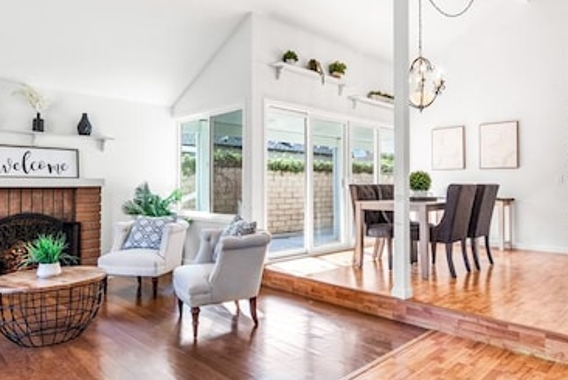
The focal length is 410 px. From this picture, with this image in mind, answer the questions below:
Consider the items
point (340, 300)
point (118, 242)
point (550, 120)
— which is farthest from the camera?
point (550, 120)

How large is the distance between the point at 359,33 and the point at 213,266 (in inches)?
163

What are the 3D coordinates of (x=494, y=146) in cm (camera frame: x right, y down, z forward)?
(321, -66, 618)

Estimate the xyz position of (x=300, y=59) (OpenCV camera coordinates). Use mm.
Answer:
(231, -1750, 5573)

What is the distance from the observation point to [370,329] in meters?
3.26

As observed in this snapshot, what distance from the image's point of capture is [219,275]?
130 inches

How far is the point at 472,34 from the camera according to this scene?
257 inches

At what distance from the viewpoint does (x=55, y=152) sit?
519cm

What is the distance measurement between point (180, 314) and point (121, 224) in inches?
65.3

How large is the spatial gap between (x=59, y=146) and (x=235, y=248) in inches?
128

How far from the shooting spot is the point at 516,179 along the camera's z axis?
5.97 metres

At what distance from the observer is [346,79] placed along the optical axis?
619cm

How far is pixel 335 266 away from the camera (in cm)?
489

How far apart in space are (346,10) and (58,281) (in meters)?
4.53

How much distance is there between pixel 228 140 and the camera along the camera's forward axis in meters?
5.43

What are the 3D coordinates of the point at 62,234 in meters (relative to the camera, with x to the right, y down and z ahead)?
(-2.65, 0.54, 5.10)

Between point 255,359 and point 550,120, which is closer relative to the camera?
point 255,359

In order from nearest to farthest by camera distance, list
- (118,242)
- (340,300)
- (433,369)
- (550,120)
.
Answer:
(433,369) → (340,300) → (118,242) → (550,120)

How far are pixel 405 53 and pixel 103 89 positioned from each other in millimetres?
3890

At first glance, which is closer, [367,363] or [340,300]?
[367,363]

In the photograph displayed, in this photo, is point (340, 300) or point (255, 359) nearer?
point (255, 359)

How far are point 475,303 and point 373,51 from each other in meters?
4.58

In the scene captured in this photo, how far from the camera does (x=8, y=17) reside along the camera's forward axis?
4181 millimetres
